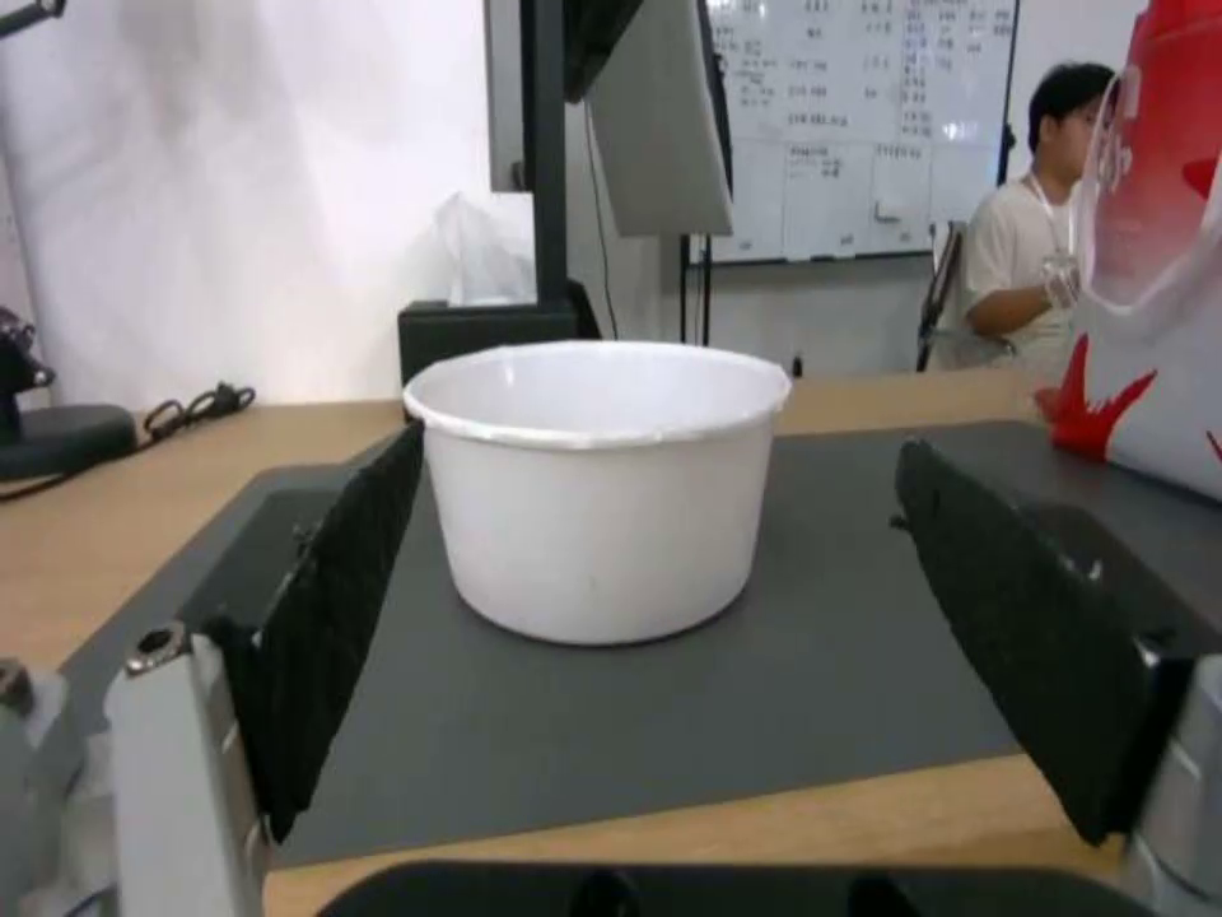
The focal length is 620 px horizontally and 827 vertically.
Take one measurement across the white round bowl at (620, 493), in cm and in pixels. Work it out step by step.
Actual size ≈ 18.1 cm
Opposite edges: (434, 490), (761, 496)
Size in the image = √((761 − 434)² + (496 − 490)²) = 327 px
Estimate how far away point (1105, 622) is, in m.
0.079
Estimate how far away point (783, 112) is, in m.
2.853
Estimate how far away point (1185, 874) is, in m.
0.071
